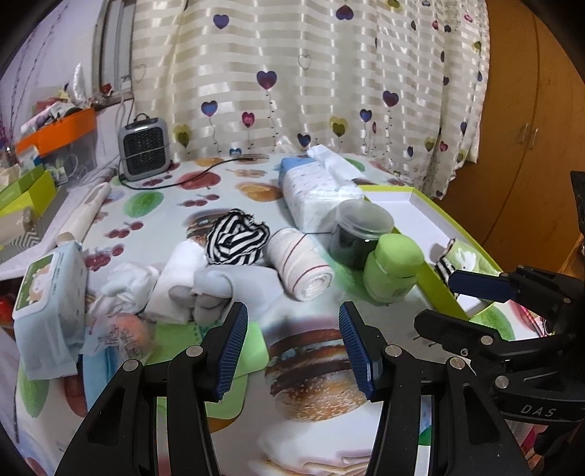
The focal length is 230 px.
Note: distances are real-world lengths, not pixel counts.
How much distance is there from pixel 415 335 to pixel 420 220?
248 mm

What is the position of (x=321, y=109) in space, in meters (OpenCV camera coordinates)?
(0.096, -0.447, 0.622)

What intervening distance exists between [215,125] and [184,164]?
157 mm

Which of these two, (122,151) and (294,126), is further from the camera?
(294,126)

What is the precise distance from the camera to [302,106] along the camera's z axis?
590mm

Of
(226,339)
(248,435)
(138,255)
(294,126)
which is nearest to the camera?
(226,339)

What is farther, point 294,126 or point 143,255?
point 294,126

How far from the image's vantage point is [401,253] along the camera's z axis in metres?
0.199

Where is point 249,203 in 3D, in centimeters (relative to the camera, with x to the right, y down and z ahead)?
(-6.7, -7.3, 35.3)

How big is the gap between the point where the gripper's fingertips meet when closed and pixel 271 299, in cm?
7.0

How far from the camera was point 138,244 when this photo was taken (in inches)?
10.13

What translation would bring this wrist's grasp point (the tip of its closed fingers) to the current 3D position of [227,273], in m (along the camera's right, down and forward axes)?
(-0.050, -0.016, 0.040)

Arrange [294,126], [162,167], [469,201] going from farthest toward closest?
1. [469,201]
2. [294,126]
3. [162,167]

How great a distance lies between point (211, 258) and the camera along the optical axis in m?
0.237

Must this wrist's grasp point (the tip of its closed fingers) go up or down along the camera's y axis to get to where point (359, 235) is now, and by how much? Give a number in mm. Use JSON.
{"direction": "up", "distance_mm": 48}

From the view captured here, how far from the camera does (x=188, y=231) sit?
0.941ft

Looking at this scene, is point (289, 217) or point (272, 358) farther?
point (289, 217)

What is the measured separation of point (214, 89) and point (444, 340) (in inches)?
26.66

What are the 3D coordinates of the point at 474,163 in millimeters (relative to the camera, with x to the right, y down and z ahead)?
(850, -399, 736)

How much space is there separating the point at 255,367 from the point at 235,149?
1.976 feet

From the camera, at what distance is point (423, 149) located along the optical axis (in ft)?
2.644

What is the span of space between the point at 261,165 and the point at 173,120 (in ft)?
1.027

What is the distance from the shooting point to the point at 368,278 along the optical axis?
0.228 metres

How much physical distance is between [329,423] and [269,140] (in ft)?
2.340

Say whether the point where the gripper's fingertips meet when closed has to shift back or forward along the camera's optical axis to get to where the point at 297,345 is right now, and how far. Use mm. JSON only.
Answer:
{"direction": "forward", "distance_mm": 54}

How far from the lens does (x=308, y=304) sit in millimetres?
219

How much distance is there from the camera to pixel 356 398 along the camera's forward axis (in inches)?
5.85
